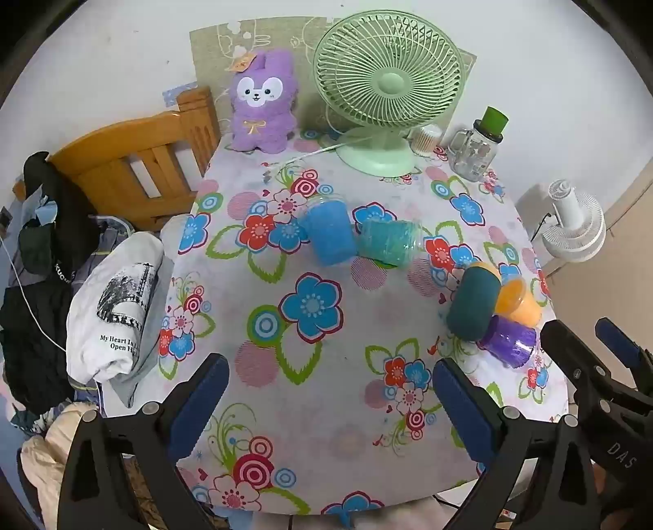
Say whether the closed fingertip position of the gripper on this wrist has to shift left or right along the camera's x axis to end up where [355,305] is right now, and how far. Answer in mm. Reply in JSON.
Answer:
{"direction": "right", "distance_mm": 36}

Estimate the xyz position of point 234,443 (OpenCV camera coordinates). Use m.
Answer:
(-0.116, 0.196, 0.247)

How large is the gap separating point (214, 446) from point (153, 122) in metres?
0.640

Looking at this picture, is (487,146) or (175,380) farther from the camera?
(487,146)

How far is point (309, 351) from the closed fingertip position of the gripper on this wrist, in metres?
0.185

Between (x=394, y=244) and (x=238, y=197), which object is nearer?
(x=394, y=244)

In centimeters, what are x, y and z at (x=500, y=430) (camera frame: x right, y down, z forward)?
(5.6, 4.7, 5.7)

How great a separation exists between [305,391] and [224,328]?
132 mm

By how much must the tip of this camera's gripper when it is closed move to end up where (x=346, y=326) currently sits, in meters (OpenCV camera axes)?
(0.024, 0.021, 0.194)

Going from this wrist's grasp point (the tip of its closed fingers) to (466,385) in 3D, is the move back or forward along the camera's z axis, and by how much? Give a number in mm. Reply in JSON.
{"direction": "back", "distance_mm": 48}

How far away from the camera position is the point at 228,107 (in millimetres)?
430

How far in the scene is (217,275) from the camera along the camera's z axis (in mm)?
339

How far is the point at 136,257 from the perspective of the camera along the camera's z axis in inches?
18.29

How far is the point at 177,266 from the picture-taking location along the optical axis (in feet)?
1.111

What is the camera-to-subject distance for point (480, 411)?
0.216 ft

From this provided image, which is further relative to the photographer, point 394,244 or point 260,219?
point 260,219

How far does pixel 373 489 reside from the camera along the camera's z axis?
0.233 metres

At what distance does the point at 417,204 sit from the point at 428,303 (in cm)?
19.6

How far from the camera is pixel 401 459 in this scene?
0.253 m

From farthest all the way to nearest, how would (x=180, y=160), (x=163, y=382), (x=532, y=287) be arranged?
(x=180, y=160) > (x=532, y=287) > (x=163, y=382)

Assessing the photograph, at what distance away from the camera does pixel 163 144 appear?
0.443m

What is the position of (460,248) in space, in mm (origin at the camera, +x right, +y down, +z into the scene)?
(234, -63, 398)

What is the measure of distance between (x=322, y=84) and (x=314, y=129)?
23.9 cm

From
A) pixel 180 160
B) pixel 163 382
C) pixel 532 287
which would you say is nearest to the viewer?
pixel 163 382

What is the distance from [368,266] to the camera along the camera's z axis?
0.364 m

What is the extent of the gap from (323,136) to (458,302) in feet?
1.478

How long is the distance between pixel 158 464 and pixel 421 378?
31.9 centimetres
